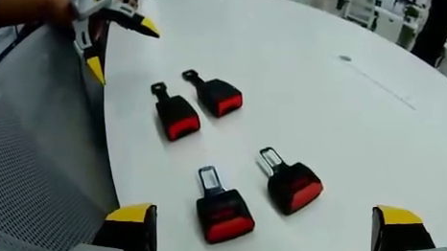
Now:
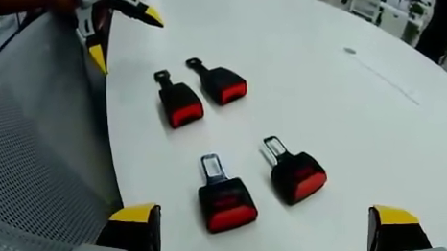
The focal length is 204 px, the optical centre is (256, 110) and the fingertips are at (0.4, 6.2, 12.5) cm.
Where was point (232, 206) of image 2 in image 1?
[229, 218]
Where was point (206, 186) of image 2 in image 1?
[204, 198]
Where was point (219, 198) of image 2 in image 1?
[217, 210]
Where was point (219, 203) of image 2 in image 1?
[216, 216]
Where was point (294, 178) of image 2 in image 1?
[290, 189]
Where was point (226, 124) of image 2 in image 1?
[223, 136]
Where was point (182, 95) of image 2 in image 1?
[179, 107]
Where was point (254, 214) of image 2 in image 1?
[251, 224]
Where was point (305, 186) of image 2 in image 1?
[301, 196]
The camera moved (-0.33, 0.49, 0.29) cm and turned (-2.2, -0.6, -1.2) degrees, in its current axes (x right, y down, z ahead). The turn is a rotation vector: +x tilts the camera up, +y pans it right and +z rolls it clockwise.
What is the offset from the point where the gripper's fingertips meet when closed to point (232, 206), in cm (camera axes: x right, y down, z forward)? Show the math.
Match in image 1: (229, 218)
Lens distortion: too large to triangulate
Estimated depth: about 17.9 cm
Right of the camera: about -2.3 cm
Down from the camera: about 9.2 cm
From the fingertips = (right, down, depth) - fingertips = (-2.3, 9.2, 17.9) - (0.4, 6.2, 12.5) = (-2.7, 3.0, 5.4) cm
Would the fingertips close on that exact spot? no
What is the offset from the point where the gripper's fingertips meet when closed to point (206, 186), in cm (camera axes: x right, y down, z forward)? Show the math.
Match in image 1: (204, 198)
Lens distortion: too large to triangulate
Estimated depth: about 19.7 cm
Right of the camera: about -5.1 cm
Down from the camera: about 7.9 cm
From the fingertips = (right, down, depth) - fingertips = (-5.1, 7.9, 19.7) - (0.4, 6.2, 12.5) = (-5.5, 1.7, 7.2) cm
Would the fingertips close on that exact spot? no
